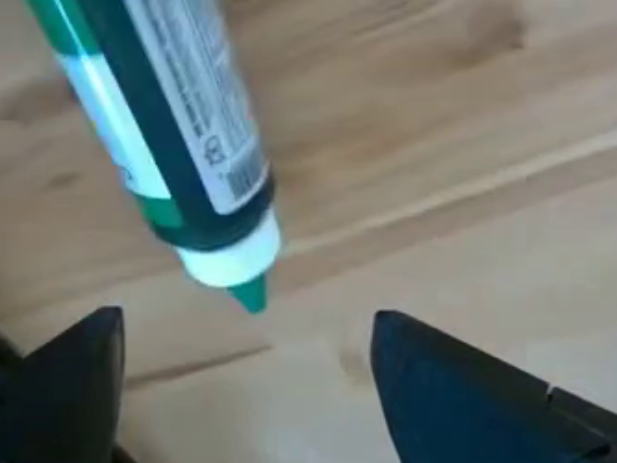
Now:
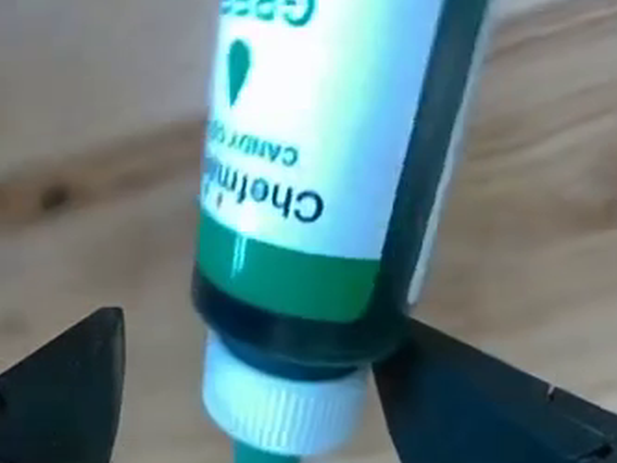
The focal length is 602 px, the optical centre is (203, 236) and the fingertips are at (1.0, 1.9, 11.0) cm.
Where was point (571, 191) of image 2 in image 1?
[449, 40]
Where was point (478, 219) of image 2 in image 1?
[377, 69]
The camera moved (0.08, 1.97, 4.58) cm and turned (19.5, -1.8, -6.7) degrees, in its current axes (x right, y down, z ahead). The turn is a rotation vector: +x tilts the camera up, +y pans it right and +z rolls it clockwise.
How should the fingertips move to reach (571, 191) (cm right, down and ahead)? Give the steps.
In image 1: (449, 40)
Lens distortion: small
Without the rotation = (449, 40) rotated by (-19.5, 1.8, 6.7) degrees = (469, 280)
Disparity in x = 469 - 571 = -102 px
Pixels from centre = 469 - 203 = 266 px
Depth = (focal length * move right - pixels from centre * move ahead) / disparity = (602 * 0.08 - 266 * 4.58) / (-102) = (48.16 - 1218.28) / (-102) = -1170.12 / (-102) = 11.5 cm
Right of the camera = (x - centre x) * depth / focal length = (571 - 203) * 11.5 / 602 = 7.0 cm
Down from the camera = (y - centre y) * depth / focal length = (191 - 236) * 11.5 / 602 = -0.9 cm
Offset = (right, down, depth) - fingertips = (7.0, -0.9, 11.5) - (1.0, 1.9, 11.0) = (6.0, -2.8, 0.5) cm
Is that point where the fingertips would close? no
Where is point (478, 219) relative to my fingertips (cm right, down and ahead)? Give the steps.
In image 1: (377, 69)
Lens distortion: small
Without the rotation = (377, 69) rotated by (-19.5, 1.8, 6.7) degrees = (399, 299)
Disparity in y = 299 - 219 = 80 px
Pixels from centre = 299 - 236 = 63 px
Depth = (focal length * move down - pixels from centre * move ahead) / disparity = (602 * 1.97 - 63 * 4.58) / 80 = (1185.94 - 288.54) / 80 = 897.4 / 80 = 11.2 cm
Right of the camera = (x - centre x) * depth / focal length = (478 - 203) * 11.2 / 602 = 5.1 cm
Down from the camera = (y - centre y) * depth / focal length = (219 - 236) * 11.2 / 602 = -0.3 cm
Offset = (right, down, depth) - fingertips = (5.1, -0.3, 11.2) - (1.0, 1.9, 11.0) = (4.1, -2.2, 0.2) cm
Is that point where the fingertips would close? no
